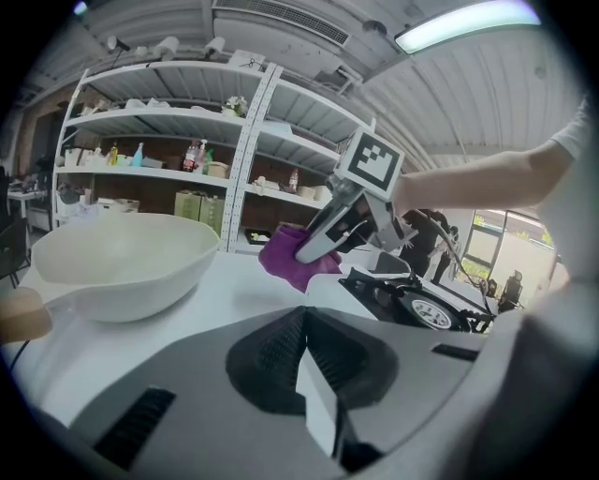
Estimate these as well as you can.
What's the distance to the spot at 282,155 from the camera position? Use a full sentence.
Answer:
The z-distance from the camera to the spot at 282,155 is 132.1 cm.
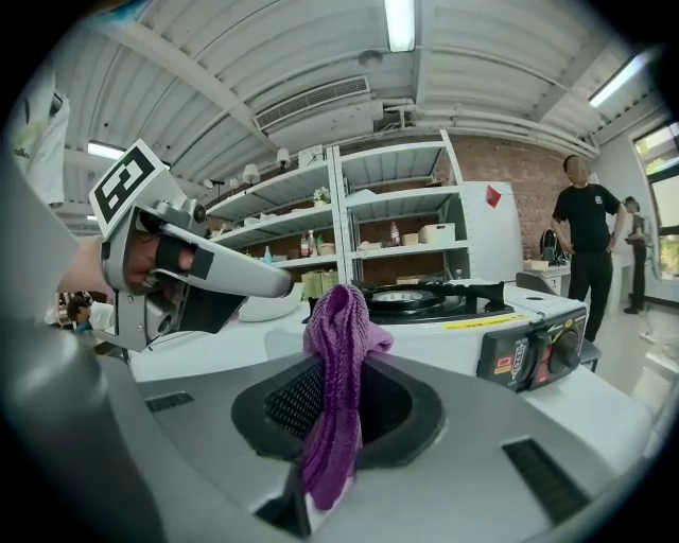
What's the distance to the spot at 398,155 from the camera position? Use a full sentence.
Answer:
The z-distance from the camera to the spot at 398,155 is 119.2 cm.
